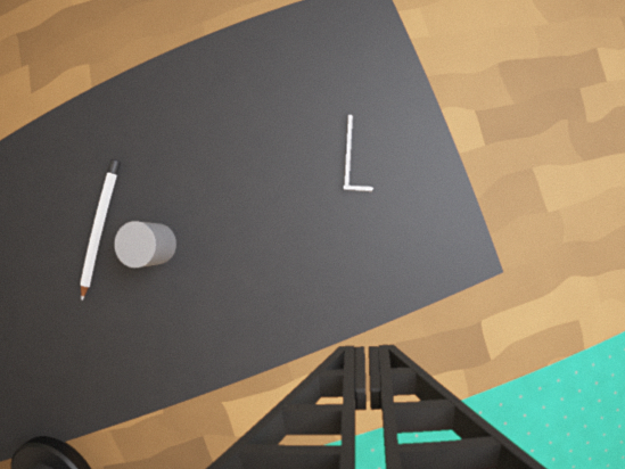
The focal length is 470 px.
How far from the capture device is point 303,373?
36.5cm

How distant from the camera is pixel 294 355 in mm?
363

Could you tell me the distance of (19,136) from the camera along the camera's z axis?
368mm

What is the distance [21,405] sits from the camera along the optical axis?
0.365 meters

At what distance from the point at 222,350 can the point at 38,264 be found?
181 mm

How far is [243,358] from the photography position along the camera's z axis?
0.364 meters

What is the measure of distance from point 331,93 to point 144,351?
258 millimetres

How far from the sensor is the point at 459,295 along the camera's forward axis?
1.193 ft

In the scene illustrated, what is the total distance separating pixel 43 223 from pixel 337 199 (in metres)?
0.255

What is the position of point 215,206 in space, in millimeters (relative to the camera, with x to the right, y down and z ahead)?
(-76, -22, 365)

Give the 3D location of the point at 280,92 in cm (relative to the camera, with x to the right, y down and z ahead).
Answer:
(-2.7, -11.3, 36.6)

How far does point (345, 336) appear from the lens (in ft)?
1.191

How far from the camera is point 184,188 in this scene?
366mm

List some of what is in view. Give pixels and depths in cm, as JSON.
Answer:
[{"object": "cylinder", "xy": [145, 244], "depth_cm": 31.5}, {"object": "hex key", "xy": [348, 161], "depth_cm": 36.1}, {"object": "pencil", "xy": [98, 225], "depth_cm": 35.8}]
